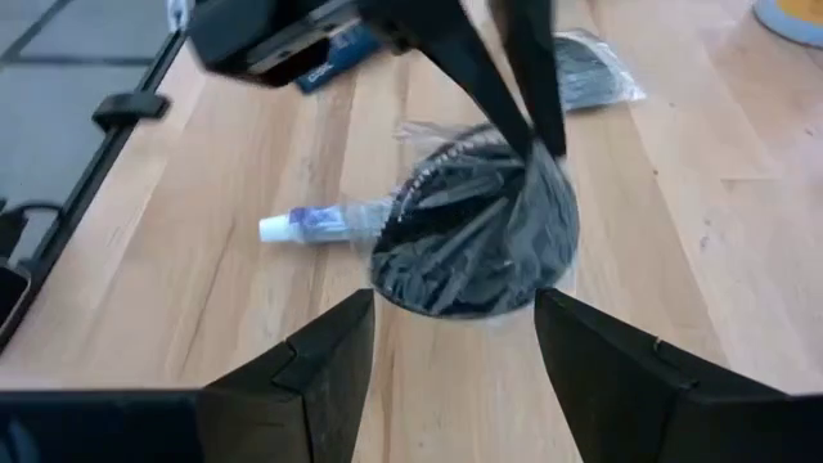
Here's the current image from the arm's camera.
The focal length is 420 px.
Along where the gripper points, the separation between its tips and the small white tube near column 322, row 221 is 6 inches.
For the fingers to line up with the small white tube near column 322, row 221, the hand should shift 3 inches left.
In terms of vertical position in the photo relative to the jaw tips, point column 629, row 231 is further up.
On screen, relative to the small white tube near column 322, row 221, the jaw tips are lower.
